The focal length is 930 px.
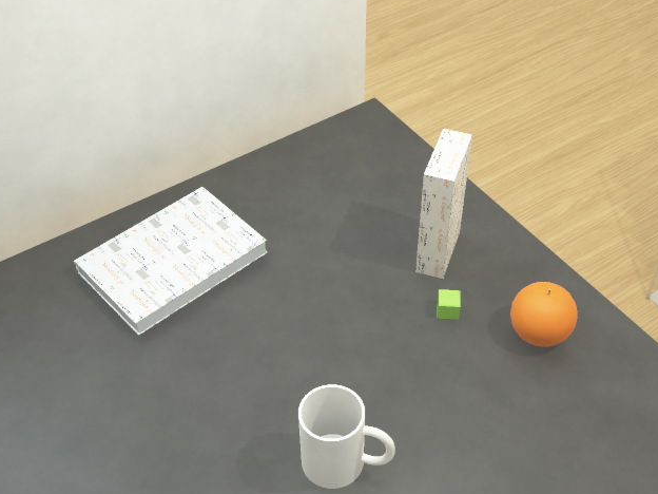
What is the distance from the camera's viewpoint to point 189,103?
54.80 inches

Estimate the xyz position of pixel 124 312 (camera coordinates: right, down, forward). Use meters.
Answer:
(-0.266, 0.086, 1.219)

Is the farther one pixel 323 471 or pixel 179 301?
pixel 179 301

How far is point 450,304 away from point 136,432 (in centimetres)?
42.6

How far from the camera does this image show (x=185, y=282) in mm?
1244

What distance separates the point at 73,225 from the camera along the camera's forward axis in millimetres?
1407

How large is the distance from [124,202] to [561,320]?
68.7cm

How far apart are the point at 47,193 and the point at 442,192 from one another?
1.881ft

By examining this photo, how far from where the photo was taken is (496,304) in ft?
4.081

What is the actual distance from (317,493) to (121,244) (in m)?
0.461

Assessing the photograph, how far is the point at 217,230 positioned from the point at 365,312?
243mm

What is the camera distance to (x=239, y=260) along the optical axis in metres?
1.281

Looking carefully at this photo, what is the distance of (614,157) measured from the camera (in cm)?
284.1

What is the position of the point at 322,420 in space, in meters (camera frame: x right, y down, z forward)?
(-0.008, 0.202, 1.079)

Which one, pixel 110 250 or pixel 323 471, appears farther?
pixel 110 250

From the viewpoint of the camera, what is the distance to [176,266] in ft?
4.147

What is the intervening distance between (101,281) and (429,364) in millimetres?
449

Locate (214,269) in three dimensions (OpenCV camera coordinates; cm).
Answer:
(-15.4, 3.1, 125.9)

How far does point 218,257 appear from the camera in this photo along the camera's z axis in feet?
4.183

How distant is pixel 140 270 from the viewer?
1.260m
